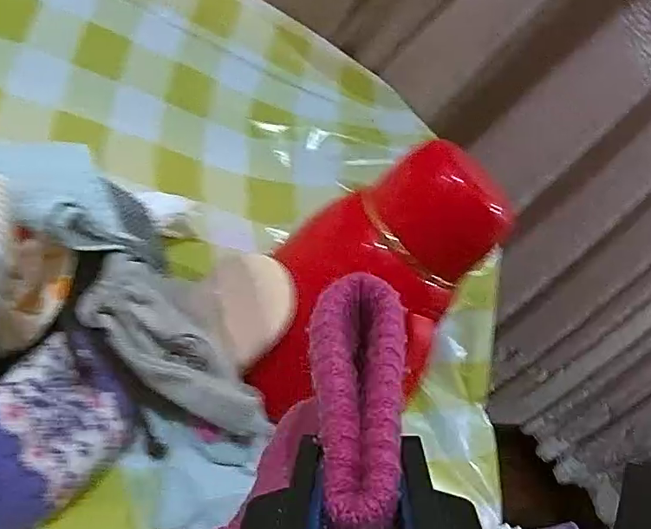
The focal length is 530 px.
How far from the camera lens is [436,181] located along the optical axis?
32.7 cm

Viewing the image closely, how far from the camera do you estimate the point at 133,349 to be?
0.29 m

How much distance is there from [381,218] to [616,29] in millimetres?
657

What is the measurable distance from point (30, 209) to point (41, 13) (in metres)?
0.33

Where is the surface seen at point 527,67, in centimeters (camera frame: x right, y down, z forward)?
(32.0, -32.4, 78.2)

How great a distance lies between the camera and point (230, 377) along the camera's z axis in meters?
0.33

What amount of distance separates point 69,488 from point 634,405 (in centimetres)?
189.0

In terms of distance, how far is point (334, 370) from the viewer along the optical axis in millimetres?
108

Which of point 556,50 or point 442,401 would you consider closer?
point 442,401

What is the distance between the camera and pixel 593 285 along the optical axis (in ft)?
3.81

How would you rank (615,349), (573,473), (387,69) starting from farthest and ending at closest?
(573,473)
(615,349)
(387,69)

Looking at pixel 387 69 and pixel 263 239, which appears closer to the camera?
pixel 263 239

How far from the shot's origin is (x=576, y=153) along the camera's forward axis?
2.627 ft

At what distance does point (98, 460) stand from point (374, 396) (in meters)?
0.22

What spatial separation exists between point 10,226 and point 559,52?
81.5 cm

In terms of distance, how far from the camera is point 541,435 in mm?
1846

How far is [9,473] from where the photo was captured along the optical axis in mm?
212

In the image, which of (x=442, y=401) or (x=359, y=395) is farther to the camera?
(x=442, y=401)

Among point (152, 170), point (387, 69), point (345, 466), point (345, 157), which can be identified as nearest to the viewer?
point (345, 466)

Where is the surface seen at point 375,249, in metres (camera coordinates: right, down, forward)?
(0.032, -0.010, 0.337)

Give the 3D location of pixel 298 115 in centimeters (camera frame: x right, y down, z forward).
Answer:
(-3.4, -18.4, 64.5)

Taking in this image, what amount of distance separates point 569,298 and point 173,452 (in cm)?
111.5

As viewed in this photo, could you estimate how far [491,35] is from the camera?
64.9 centimetres
